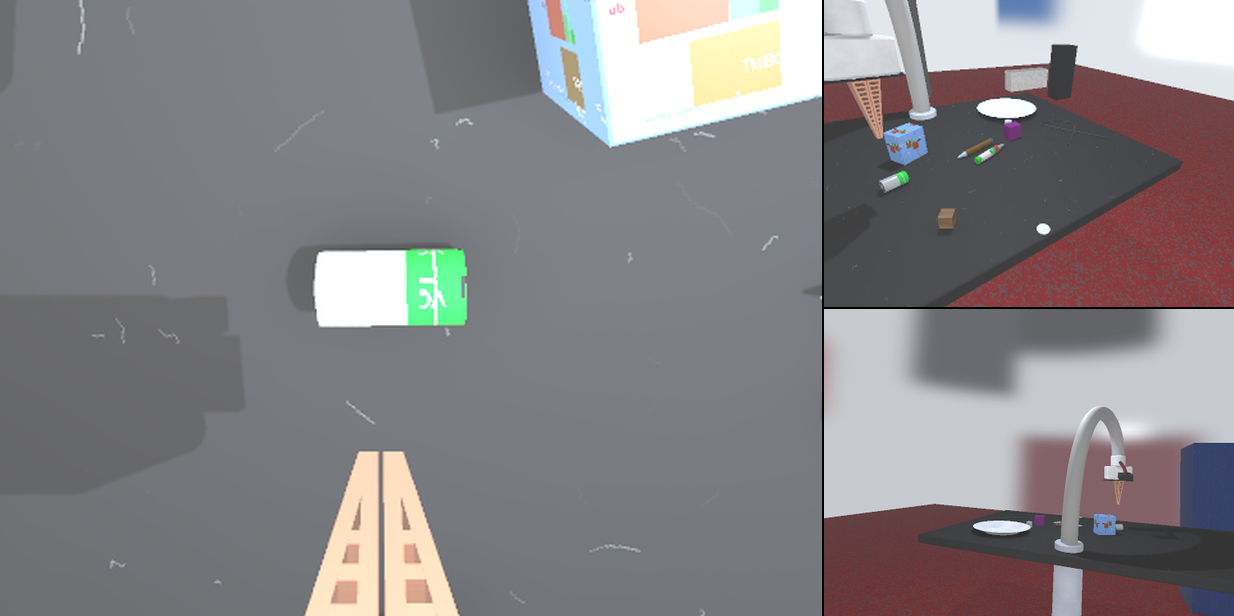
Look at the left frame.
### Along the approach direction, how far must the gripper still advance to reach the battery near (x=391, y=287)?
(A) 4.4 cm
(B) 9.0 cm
B

